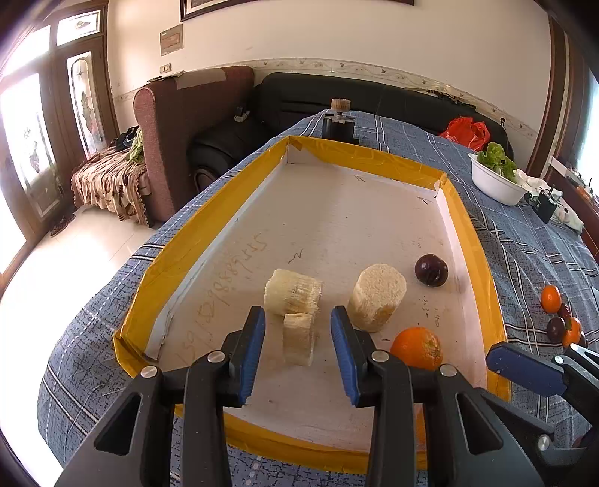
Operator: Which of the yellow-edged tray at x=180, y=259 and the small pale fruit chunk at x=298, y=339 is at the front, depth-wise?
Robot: the small pale fruit chunk
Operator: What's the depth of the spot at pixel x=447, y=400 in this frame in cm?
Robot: about 5.0 cm
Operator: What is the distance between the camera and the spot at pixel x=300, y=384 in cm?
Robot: about 12.0 cm
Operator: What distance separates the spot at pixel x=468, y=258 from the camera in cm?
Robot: about 16.8 cm
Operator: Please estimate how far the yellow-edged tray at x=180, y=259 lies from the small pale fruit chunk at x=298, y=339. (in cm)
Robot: about 10.0 cm
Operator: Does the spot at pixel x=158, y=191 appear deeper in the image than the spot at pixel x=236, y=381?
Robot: yes
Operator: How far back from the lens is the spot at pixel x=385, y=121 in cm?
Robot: about 54.3 cm
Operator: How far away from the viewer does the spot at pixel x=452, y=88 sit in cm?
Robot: about 102.8 cm
